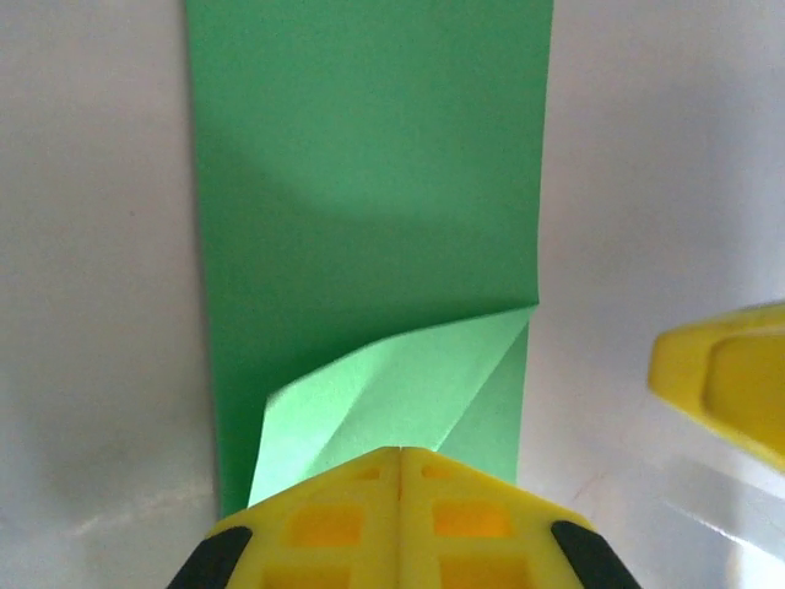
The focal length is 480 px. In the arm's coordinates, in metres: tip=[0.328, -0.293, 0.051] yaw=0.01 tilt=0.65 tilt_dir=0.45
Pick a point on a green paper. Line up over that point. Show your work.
Green paper: at (369, 129)
Going straight down, the gripper lands at: (331, 419)
Error right in the image ~ 0.013 m
Error up in the image ~ 0.068 m
Image right, in the arm's axes = (cos(yaw), sin(yaw)) = (cos(0.01), sin(0.01)) = (1.000, 0.010)
Image up, in the arm's axes = (-sin(yaw), cos(yaw)) = (-0.010, 1.000)
Move = error right * image right + error up * image up = 0.013 * (1.000, 0.010) + 0.068 * (-0.010, 1.000) = (0.012, 0.068) m
Goal = tip + move = (0.328, -0.293) + (0.012, 0.068) = (0.340, -0.225) m
Distance to move = sqrt(0.012**2 + 0.068**2) = 0.069 m
Already lined up (within 0.02 m)? 0.069 >= 0.02, so no
